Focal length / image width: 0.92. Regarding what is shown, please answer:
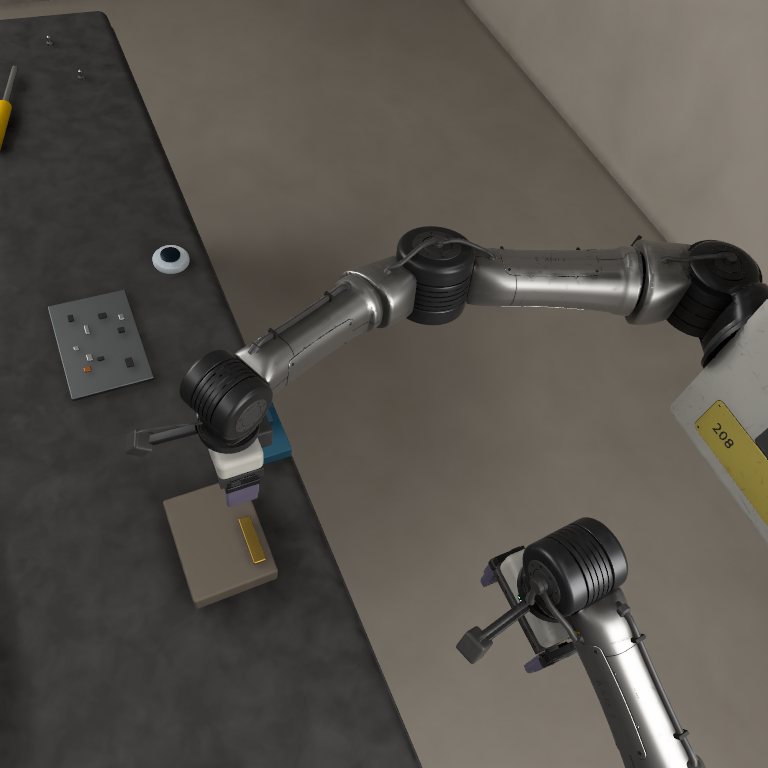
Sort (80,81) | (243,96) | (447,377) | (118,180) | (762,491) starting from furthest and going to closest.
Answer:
(243,96)
(447,377)
(80,81)
(118,180)
(762,491)

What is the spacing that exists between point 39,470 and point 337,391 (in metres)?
1.086

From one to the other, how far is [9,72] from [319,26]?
1866 mm

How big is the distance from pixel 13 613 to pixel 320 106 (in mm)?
2332

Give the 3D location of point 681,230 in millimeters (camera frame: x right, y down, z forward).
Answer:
(1078, -556, 2575)

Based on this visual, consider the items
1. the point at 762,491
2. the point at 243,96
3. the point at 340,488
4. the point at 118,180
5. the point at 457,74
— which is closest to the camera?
the point at 762,491

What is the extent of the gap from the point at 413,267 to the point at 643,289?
304mm

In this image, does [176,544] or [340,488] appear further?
[340,488]

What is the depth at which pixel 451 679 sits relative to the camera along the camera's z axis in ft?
5.500

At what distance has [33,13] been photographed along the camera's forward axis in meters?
2.863

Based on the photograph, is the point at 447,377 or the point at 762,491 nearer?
the point at 762,491

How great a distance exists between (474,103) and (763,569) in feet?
6.773

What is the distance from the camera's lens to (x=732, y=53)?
2.199 metres

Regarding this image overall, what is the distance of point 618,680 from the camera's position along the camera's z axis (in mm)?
638

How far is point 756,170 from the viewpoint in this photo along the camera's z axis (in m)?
2.234

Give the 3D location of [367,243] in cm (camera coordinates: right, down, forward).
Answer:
(-5.6, -47.9, 242.3)

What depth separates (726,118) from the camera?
2.280 m

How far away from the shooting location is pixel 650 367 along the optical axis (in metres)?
2.298

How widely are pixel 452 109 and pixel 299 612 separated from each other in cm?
242.8

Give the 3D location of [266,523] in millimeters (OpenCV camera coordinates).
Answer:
(-177, 210, 1069)

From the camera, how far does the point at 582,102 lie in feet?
9.378

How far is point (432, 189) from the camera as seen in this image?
8.604ft

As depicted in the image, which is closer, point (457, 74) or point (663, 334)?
point (663, 334)
